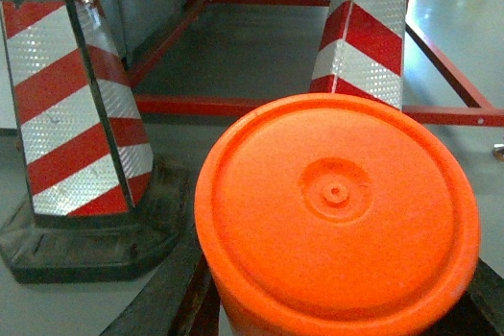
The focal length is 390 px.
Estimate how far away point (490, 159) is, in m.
1.144
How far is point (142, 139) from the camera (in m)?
0.833
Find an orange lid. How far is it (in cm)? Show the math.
Pixel: (336, 216)
Edges: (196, 220), (477, 220)
Size in the image = 477 - 196 = 281 px
Actual size ≈ 4.7 cm
Distance from the camera = focal length · actual size / size in the image = 390 · 4.7 / 281 = 6.5 cm
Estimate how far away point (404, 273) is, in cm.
6.1
